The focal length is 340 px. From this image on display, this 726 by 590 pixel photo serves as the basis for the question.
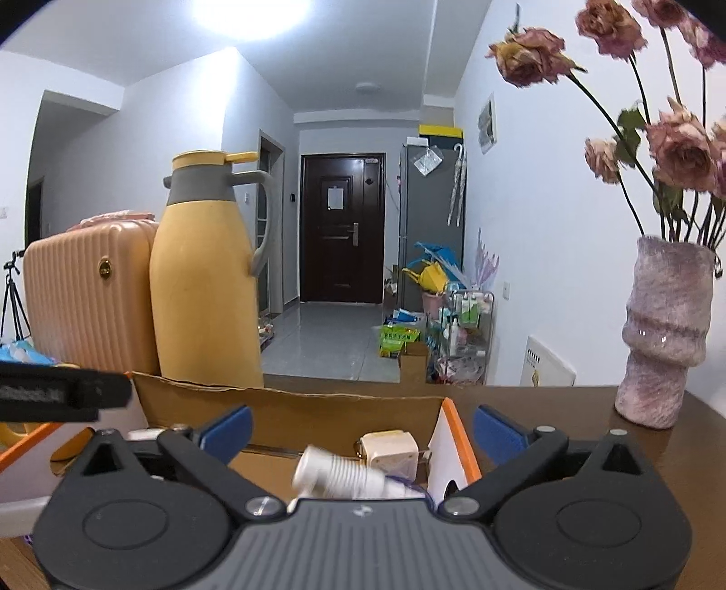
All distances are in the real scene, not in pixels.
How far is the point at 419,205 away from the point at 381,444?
8.919 ft

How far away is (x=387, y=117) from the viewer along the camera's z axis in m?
3.789

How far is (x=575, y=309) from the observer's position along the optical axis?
3.075 ft

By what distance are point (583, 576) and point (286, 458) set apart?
0.296 m

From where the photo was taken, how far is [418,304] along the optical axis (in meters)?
2.880

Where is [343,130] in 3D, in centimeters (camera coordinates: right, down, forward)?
(-28.9, -269.0, 405.5)

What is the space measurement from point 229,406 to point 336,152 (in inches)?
180.73

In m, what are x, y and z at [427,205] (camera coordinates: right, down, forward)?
(0.532, -1.031, 2.685)

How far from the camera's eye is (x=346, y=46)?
2221 mm

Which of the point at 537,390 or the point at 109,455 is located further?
the point at 537,390

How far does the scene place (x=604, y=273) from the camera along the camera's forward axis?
765mm

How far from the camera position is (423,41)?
2.065 metres

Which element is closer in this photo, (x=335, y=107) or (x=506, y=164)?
(x=506, y=164)

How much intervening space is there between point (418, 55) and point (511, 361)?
277.1 centimetres

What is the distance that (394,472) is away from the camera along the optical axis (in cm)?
25.0

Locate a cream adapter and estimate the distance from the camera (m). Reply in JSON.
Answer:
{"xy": [390, 452], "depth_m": 0.250}

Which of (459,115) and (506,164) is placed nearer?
(506,164)

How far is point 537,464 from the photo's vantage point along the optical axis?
0.068 meters
